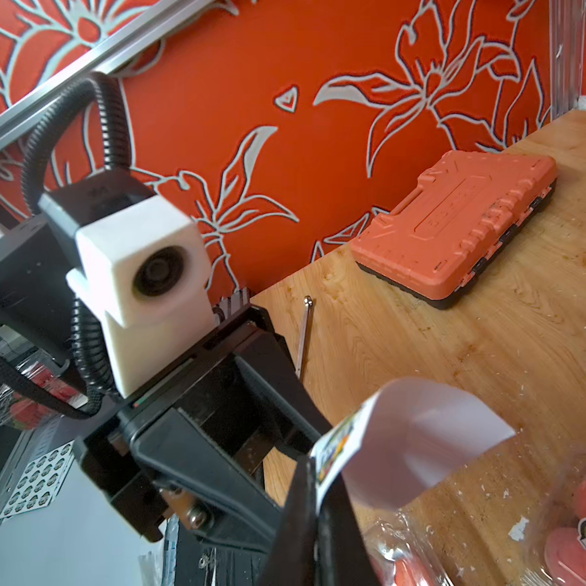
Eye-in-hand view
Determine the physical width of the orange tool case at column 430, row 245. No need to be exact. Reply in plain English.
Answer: Around 270 millimetres, I'd say.
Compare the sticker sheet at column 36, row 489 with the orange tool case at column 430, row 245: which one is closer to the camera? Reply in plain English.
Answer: Going with the orange tool case.
